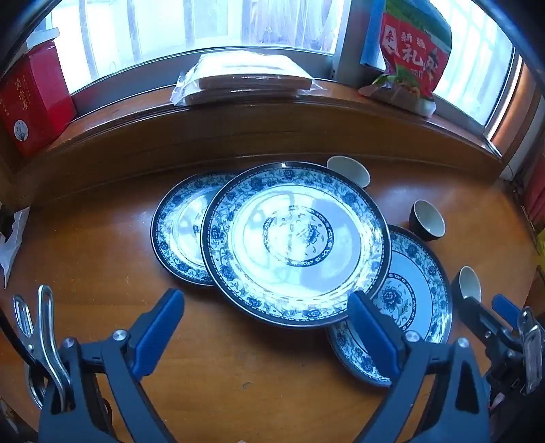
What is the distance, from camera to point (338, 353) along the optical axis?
0.149m

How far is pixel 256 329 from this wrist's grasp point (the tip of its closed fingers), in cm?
5.9

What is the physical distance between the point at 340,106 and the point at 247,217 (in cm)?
18.6

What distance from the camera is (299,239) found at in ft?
0.630

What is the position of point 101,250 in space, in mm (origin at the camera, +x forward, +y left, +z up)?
(187, 191, -21)

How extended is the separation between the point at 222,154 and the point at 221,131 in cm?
3.5

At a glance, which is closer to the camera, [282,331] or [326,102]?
[282,331]

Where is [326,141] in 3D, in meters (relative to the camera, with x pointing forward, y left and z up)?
(0.266, -0.082, 0.126)

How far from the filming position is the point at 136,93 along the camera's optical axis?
0.766 feet

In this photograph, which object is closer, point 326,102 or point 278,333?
point 278,333

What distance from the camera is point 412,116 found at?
0.247 metres

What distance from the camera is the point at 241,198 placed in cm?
20.7

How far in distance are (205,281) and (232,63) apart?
0.233 metres

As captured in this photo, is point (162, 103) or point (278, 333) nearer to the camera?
point (278, 333)

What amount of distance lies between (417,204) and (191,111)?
0.968ft

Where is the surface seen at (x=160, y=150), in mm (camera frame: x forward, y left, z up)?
(223, 133, 100)

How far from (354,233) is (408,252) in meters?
0.083

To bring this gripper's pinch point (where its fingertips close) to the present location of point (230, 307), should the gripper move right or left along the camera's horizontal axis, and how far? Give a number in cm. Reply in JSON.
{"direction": "left", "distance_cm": 3.2}

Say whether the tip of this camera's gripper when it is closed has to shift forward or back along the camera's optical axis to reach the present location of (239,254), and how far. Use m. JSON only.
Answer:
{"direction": "forward", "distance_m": 0.049}

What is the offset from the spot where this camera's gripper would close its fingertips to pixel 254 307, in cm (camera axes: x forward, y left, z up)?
(1.7, 0.9, -2.1)

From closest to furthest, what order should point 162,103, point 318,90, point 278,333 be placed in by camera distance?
point 278,333 < point 162,103 < point 318,90

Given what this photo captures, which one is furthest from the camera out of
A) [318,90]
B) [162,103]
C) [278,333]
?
[318,90]

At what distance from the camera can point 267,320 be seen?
14.0 cm

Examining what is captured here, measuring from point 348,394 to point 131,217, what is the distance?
0.292m

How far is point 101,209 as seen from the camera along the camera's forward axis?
8.45 inches

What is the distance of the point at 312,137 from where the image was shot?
25.6cm

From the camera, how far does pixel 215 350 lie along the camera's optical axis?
0.152 m
